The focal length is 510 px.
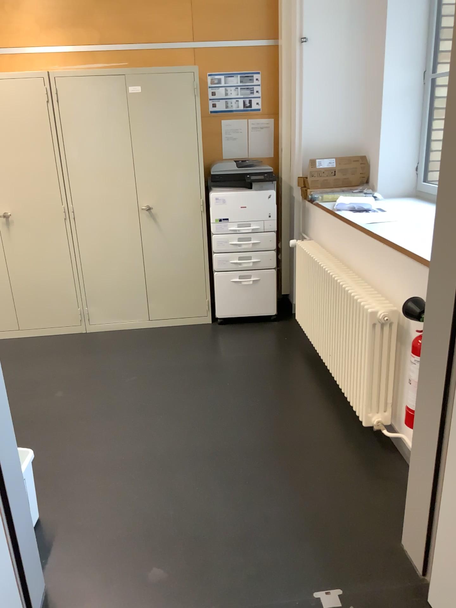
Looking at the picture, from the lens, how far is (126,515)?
2.07m

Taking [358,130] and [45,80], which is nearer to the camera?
[45,80]

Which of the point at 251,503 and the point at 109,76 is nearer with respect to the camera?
the point at 251,503

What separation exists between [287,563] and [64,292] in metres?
2.74

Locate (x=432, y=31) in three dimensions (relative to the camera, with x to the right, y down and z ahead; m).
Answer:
(1.38, -1.79, 3.40)

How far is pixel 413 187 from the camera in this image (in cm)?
363

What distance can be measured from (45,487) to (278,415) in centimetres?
121

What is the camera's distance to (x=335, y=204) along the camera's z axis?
3311mm

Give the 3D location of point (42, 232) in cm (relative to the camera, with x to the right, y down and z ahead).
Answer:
(-136, -48, 373)

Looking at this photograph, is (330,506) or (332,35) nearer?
(330,506)

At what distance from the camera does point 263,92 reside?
4027 millimetres

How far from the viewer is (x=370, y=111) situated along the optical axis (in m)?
3.75

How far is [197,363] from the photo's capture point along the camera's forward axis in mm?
3398

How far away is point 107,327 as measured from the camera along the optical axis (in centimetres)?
402

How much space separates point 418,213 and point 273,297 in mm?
1419

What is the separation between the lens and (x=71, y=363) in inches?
136

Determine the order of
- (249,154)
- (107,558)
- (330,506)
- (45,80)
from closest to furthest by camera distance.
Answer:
(107,558) < (330,506) < (45,80) < (249,154)

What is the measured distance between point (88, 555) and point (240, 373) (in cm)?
157

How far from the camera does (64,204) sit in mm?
3680

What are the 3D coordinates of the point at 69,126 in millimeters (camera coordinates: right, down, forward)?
(-1097, -1190, 3508)

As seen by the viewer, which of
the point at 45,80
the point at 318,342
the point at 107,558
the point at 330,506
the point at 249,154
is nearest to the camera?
the point at 107,558

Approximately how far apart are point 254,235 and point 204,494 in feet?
7.00

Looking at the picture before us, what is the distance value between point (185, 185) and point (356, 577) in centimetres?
279
